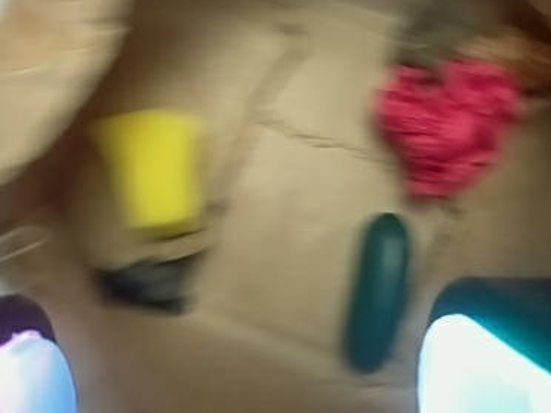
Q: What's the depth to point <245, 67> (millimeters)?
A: About 223mm.
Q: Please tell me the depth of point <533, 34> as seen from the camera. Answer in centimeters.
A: About 21.1cm.
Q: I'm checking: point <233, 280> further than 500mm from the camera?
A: No.
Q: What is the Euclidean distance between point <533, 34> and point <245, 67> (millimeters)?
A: About 127mm.
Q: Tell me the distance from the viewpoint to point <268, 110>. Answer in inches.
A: About 8.8in.
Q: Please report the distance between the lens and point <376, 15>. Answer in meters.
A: About 0.226m.
